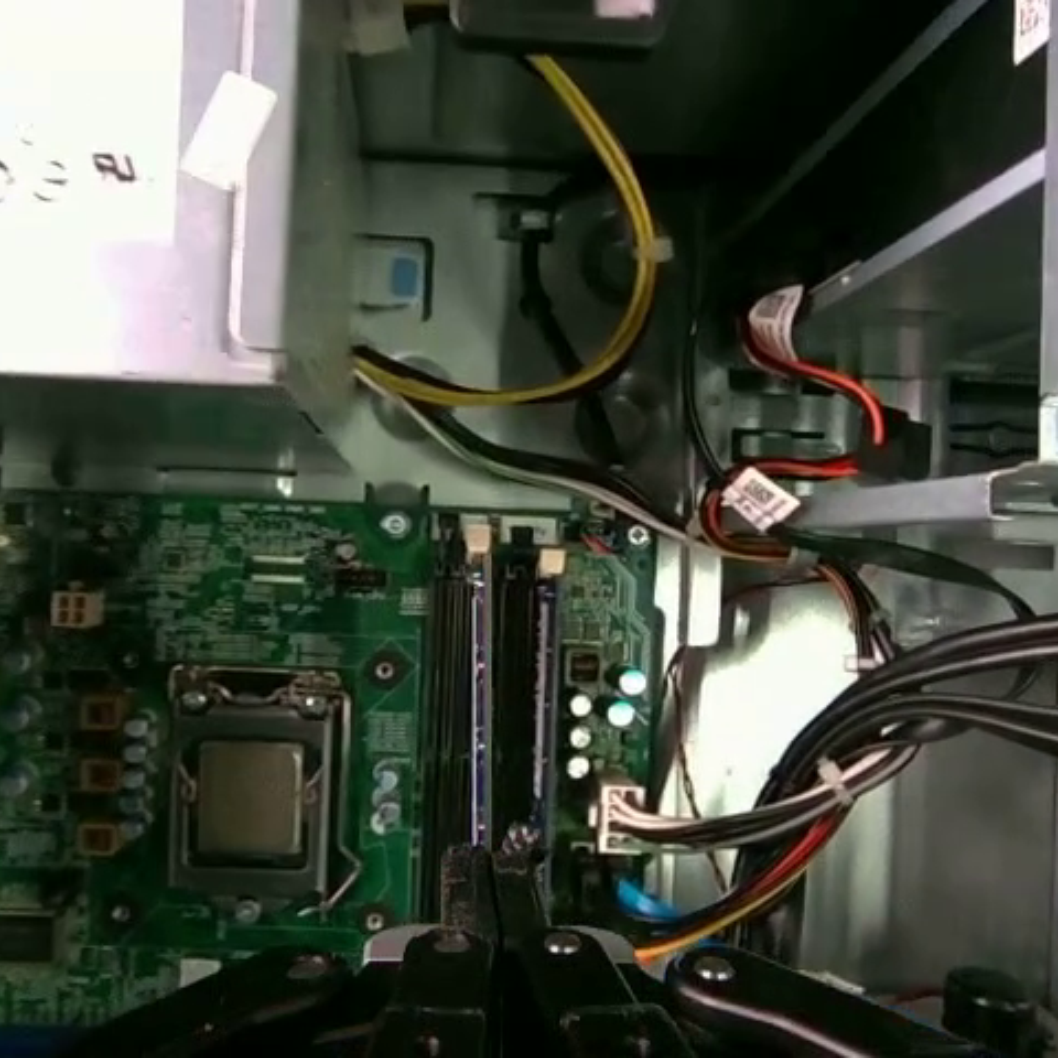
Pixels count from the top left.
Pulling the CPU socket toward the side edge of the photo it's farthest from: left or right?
Right.
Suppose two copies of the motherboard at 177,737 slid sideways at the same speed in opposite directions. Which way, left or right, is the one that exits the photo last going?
Right.
